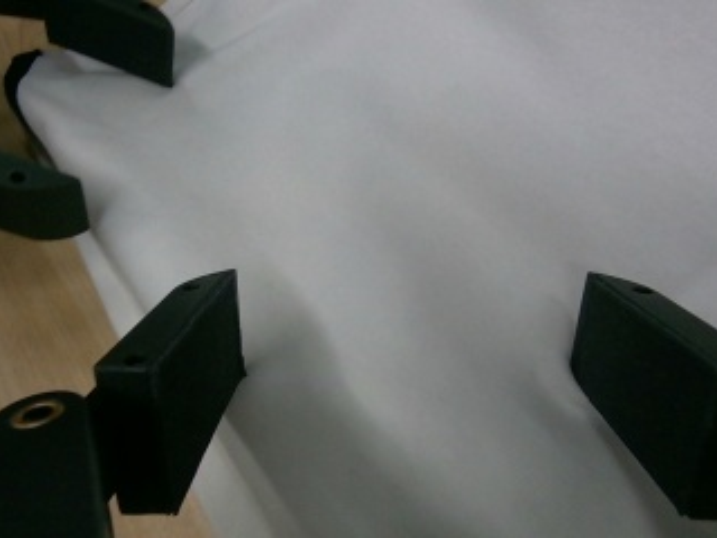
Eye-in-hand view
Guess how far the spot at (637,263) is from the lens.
Looks like 9.3 centimetres.
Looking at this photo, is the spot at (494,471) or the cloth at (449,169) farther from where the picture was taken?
The cloth at (449,169) is further.
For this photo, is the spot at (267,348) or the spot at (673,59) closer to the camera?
The closer one is the spot at (267,348).
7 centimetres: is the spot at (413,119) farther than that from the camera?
yes
